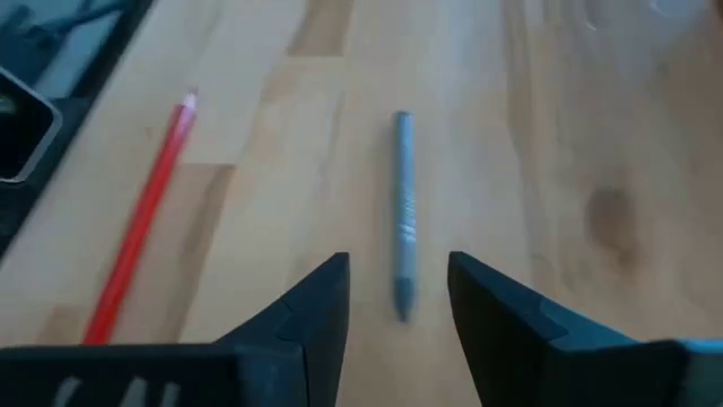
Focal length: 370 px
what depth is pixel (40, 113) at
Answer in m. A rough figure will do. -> 0.17
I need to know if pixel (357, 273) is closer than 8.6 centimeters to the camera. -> no
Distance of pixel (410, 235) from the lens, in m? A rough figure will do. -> 0.14
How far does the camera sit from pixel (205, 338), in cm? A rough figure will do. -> 13
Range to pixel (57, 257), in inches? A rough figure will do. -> 6
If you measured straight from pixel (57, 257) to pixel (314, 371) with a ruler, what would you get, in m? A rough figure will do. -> 0.15
